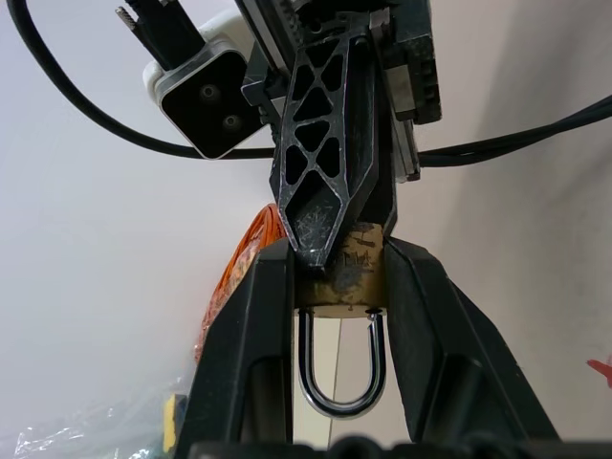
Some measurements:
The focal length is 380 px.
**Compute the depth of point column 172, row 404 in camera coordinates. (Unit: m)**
0.50m

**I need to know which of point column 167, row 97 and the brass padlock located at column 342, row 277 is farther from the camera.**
point column 167, row 97

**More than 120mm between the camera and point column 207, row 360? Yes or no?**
no

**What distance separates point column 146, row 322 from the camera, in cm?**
64cm

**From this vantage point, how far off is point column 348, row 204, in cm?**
9cm

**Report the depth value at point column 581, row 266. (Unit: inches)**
7in

